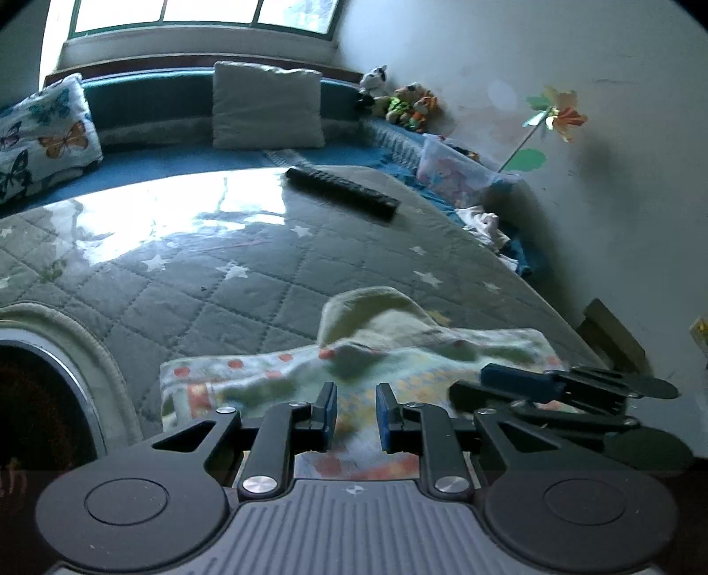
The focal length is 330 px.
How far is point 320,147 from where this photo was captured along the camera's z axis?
1.615m

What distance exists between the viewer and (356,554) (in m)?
0.044

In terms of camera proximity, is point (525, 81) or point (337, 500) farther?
point (525, 81)

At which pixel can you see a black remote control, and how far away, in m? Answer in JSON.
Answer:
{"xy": [340, 192], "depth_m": 0.432}

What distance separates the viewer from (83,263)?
22.6cm

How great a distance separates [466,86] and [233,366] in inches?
71.74

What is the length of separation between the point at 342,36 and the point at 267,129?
137.4cm

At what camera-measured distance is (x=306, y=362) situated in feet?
0.633

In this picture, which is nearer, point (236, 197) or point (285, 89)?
point (236, 197)

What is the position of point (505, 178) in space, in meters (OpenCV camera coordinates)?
(0.635, -0.564, 1.214)

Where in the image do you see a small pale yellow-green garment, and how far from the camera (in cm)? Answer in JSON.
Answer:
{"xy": [398, 336], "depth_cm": 23.3}

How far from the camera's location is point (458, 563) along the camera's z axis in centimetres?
4.0

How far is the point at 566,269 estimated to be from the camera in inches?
48.89

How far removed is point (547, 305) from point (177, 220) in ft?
1.522

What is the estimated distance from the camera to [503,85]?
1.210 metres

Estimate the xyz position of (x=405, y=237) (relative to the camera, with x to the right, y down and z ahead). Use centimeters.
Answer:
(6.2, -9.2, 40.1)

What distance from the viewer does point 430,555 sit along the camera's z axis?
0.139 feet

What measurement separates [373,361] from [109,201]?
36.4 cm
